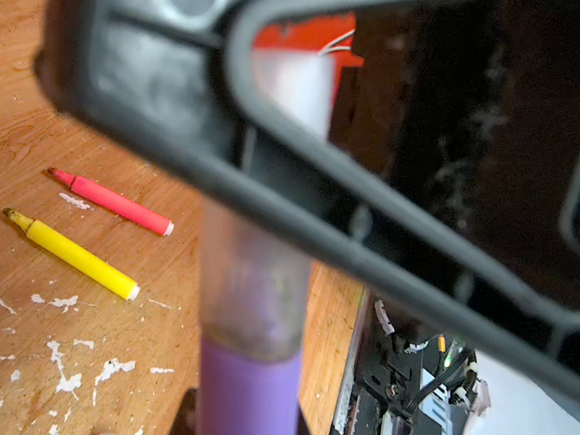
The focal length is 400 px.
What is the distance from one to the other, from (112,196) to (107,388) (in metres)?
0.152

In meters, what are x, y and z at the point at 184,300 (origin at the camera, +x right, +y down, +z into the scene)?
(-0.096, 0.068, 0.352)

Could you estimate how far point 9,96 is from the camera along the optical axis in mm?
350

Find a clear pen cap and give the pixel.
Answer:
(250,282)

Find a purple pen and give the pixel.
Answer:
(245, 430)

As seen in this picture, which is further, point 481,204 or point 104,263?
point 104,263

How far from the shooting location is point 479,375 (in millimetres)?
530

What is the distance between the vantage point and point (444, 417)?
0.458 metres

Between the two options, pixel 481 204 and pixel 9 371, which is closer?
pixel 481 204

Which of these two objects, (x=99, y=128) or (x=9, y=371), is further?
(x=9, y=371)

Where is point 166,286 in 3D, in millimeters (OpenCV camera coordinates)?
(-112, 57, 348)

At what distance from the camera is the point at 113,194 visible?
348 mm

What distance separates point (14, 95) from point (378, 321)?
0.445 metres

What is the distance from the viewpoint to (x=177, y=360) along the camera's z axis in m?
0.319

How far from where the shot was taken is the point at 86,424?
10.20 inches

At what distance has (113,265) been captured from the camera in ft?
1.071

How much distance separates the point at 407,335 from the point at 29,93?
0.465 metres

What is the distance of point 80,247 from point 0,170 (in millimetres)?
100

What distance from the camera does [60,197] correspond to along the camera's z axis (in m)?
0.329
